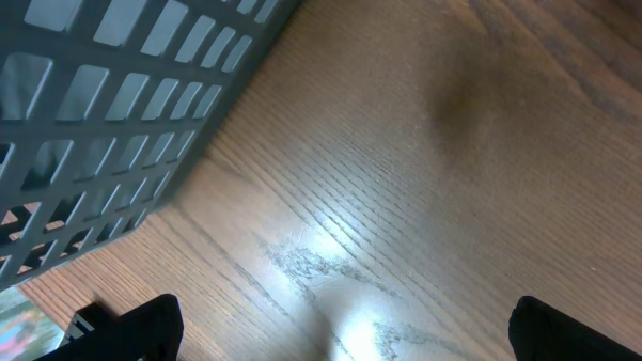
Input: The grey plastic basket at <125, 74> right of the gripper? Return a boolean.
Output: False
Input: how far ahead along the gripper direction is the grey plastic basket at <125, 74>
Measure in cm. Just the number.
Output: 8.2
